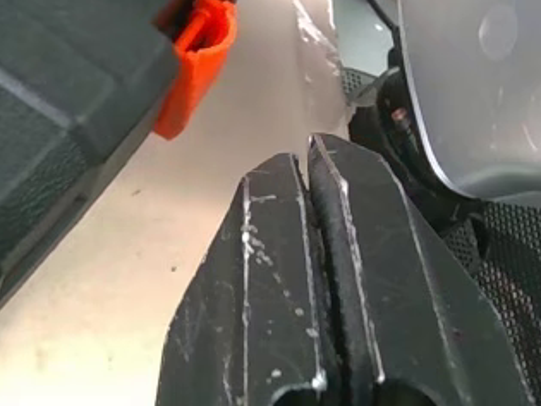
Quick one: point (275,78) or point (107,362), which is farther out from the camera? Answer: Point (275,78)
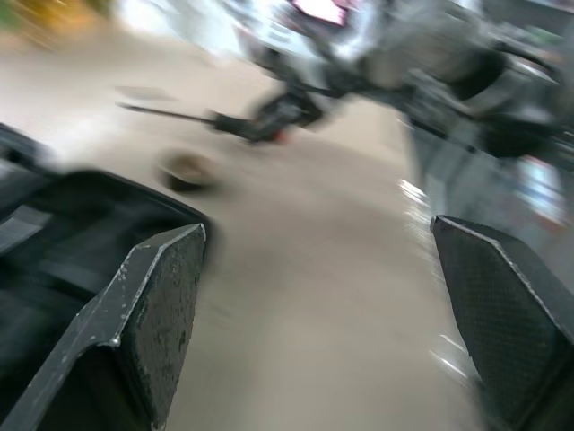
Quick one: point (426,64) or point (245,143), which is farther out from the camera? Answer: Point (245,143)
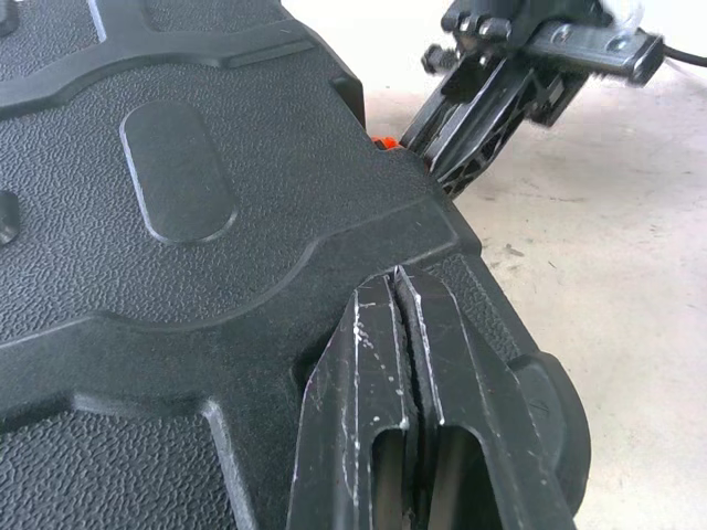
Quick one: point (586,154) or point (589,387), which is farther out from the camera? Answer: Point (586,154)
